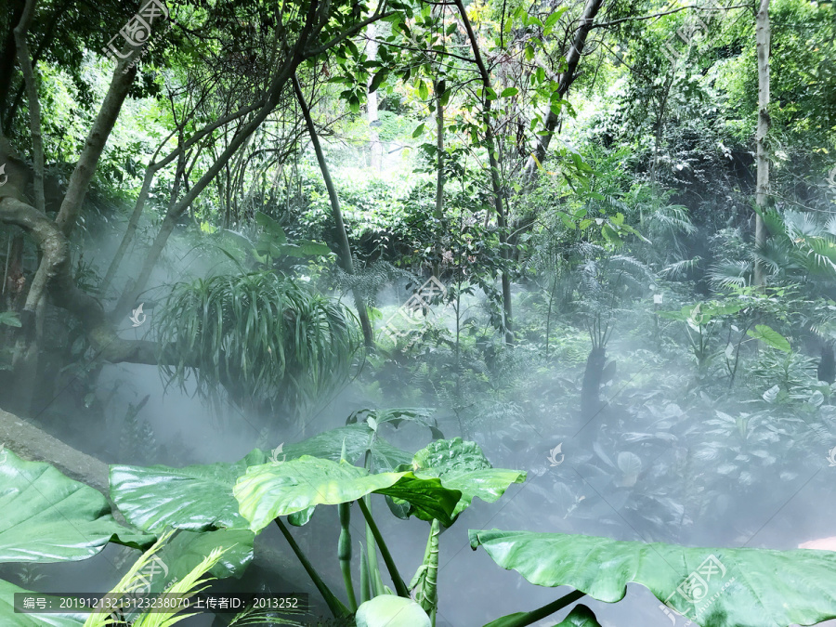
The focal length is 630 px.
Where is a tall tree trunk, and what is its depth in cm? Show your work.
Location: (335, 214)
Edge pixels: (294, 74), (371, 346)
Apparent span = √((371 - 294)² + (346 - 74)²) = 283 px
Real span ≈ 162.4 cm
Distance = focal length · real span / apparent span = 630 · 162.4 / 283 = 361.5 cm
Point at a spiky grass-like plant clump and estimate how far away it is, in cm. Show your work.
Location: (258, 341)
Edge pixels: (160, 322), (353, 358)
Apparent span = √((353 - 160)² + (358 - 322)²) = 196 px
Real span ≈ 108.1 cm
Distance = focal length · real span / apparent span = 630 · 108.1 / 196 = 347.5 cm
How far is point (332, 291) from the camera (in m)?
3.590
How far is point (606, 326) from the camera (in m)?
3.344
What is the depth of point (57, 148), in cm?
342.8
